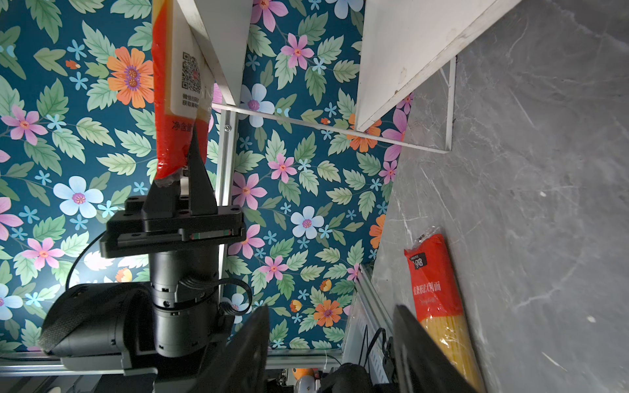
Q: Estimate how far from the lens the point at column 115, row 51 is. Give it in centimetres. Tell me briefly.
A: 43.2 centimeters or so.
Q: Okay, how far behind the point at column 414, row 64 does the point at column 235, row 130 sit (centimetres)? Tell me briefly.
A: Approximately 30.0 centimeters.
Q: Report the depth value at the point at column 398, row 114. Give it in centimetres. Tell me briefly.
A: Close to 57.0 centimeters.
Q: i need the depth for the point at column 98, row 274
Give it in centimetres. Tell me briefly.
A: Maybe 52.0 centimeters.
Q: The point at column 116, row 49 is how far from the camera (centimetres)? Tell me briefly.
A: 43.2 centimeters, roughly.
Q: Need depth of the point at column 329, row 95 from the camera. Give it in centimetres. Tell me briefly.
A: The point at column 329, row 95 sits about 53.1 centimeters away.
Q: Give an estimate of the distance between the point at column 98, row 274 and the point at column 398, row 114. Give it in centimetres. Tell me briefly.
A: They're about 81.7 centimeters apart.
